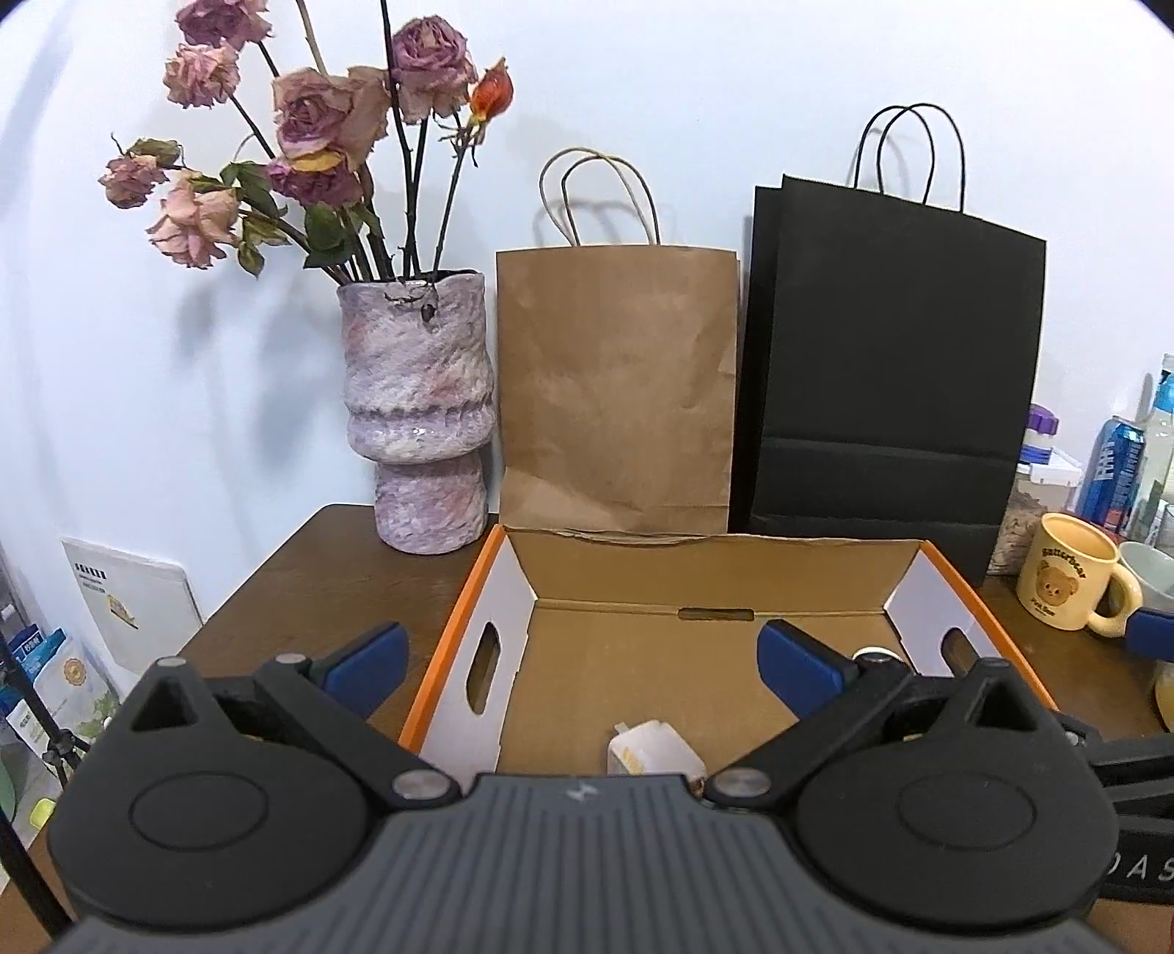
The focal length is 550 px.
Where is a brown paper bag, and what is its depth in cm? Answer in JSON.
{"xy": [617, 343], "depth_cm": 43.8}
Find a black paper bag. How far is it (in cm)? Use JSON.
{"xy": [890, 349], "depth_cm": 36.5}
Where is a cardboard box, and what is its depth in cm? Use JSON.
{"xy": [569, 637], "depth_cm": 38.1}
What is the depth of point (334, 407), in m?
0.557
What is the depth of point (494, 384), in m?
0.495
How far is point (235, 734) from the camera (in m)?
0.061
